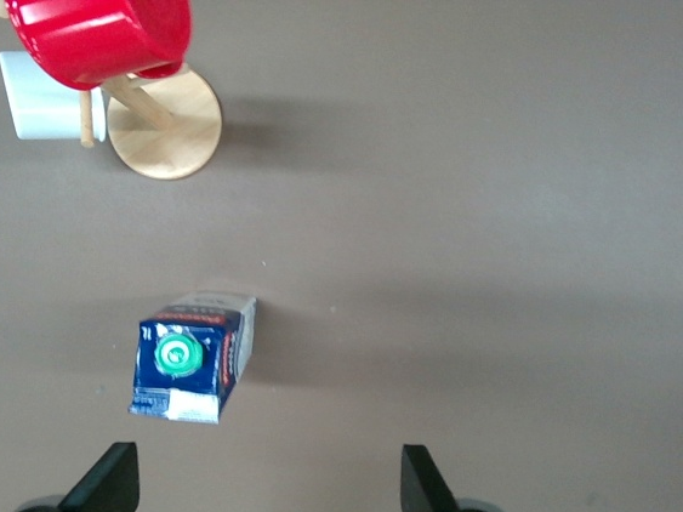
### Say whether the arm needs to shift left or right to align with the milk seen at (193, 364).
left

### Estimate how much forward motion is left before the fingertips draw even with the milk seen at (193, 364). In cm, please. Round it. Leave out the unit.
20

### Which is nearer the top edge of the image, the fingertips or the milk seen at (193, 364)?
the milk seen at (193, 364)

